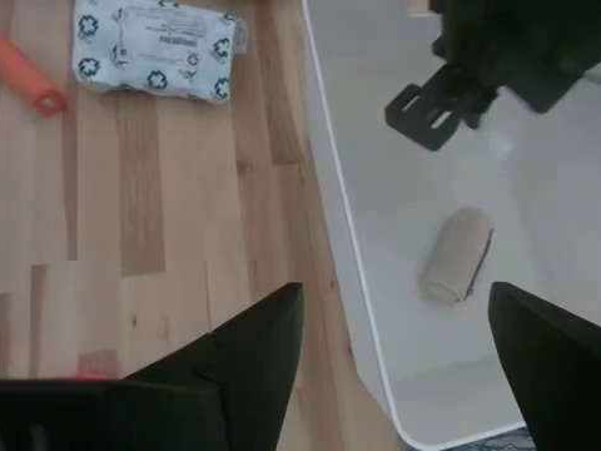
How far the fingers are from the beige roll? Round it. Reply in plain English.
About 0.39 meters straight-line.

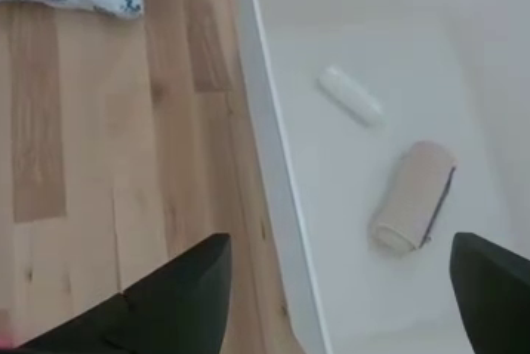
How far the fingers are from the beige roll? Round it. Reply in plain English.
About 0.36 meters straight-line.

